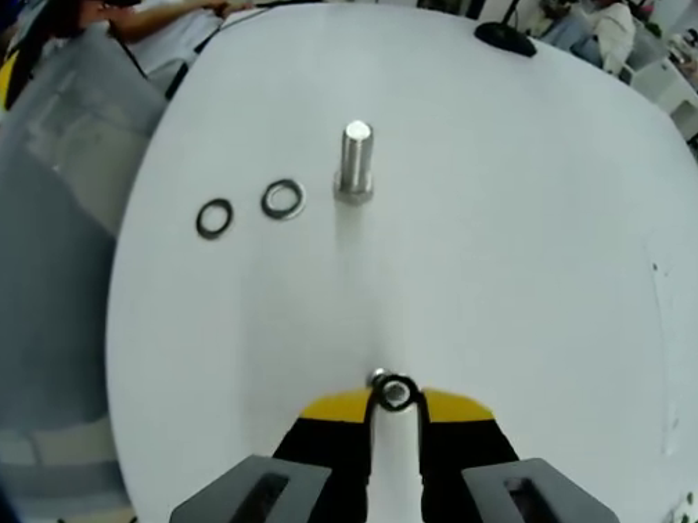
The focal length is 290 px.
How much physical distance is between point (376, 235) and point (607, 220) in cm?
26.3

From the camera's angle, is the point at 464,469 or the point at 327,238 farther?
the point at 327,238

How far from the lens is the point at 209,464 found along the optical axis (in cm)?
15.6

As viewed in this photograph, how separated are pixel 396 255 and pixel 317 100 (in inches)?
7.01

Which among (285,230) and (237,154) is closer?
(285,230)

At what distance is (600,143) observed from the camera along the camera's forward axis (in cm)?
27.1

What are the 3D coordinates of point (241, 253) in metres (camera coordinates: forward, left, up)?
(0.207, 0.080, 0.006)

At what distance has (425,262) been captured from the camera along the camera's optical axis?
20.8 cm

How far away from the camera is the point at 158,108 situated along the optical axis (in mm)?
273

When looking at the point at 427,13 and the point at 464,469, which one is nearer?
the point at 464,469

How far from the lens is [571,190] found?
238mm

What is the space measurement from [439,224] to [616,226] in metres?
0.230

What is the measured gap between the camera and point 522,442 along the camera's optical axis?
162 mm

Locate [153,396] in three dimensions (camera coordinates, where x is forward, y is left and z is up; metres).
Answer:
(0.170, 0.154, -0.100)

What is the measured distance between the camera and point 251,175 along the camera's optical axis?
0.754 ft

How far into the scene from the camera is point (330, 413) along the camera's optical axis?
0.083 metres

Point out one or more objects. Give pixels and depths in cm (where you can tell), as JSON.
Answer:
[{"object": "small washer", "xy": [395, 392]}, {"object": "large bolt", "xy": [355, 162], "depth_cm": 18.2}]

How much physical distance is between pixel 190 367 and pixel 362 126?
0.199m
